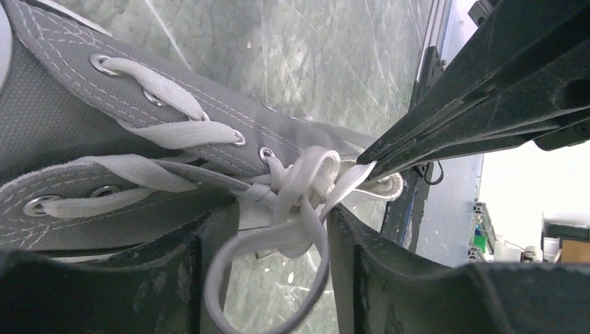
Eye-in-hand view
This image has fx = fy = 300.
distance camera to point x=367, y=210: 32.4 cm.
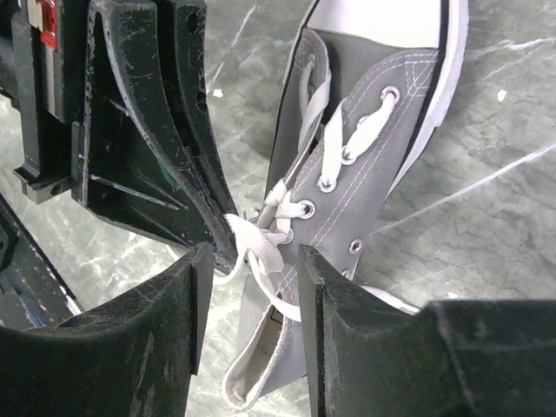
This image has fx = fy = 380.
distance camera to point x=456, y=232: 20.6 cm.
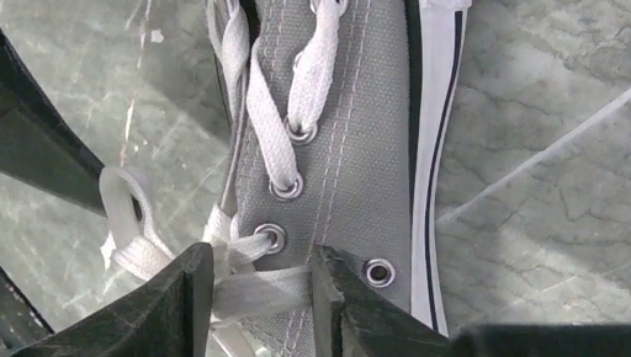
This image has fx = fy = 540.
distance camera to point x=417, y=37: 13.8 cm.
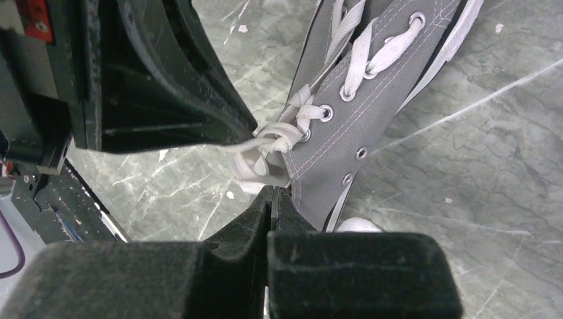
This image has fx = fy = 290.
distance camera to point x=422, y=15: 14.2 cm.
